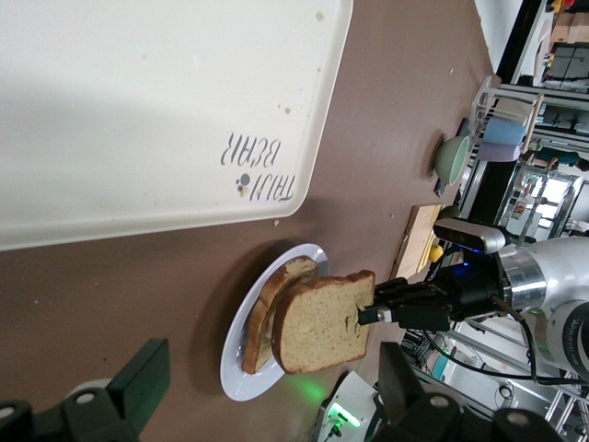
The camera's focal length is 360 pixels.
<question>Give the 3D distance separating the spot at (412, 98) and the spot at (176, 370). (in cm) Return JSON.</question>
<answer>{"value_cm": 59.9}</answer>
<question>Between the spot at (338, 165) and the spot at (412, 98), what's closest to the camera? Return JSON.</question>
<answer>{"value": "spot at (338, 165)"}</answer>
<question>how far apart the spot at (359, 368) and the spot at (522, 141)
(in cm) Return JSON.</question>
<answer>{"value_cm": 87.4}</answer>
<question>Seen from the camera, which is farther off, the spot at (522, 141) or the spot at (176, 370)? Return JSON.</question>
<answer>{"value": "spot at (522, 141)"}</answer>
<question>Estimate the camera's range to the spot at (359, 368). (in cm) Return JSON.</question>
<answer>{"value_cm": 105.4}</answer>
<question>Please report the distance between the lens and the spot at (431, 163). (in cm) Return JSON.</question>
<answer>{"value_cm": 93.6}</answer>
